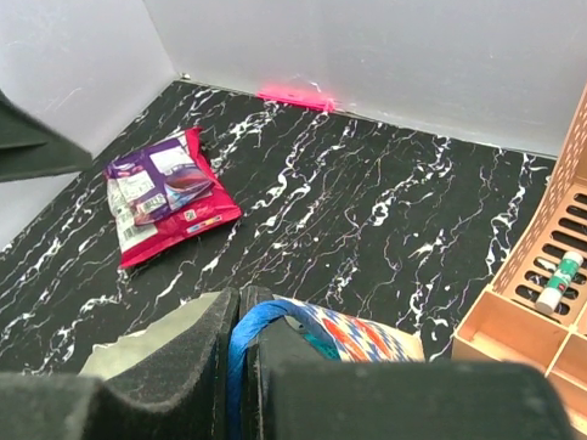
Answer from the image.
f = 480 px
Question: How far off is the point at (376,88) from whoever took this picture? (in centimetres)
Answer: Approximately 79.4 cm.

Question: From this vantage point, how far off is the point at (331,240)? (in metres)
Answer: Approximately 0.673 m.

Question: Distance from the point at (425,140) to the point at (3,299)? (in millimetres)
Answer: Approximately 712 mm.

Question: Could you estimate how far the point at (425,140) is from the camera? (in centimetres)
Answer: Approximately 76.1 cm.

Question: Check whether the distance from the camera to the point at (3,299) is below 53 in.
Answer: Yes.

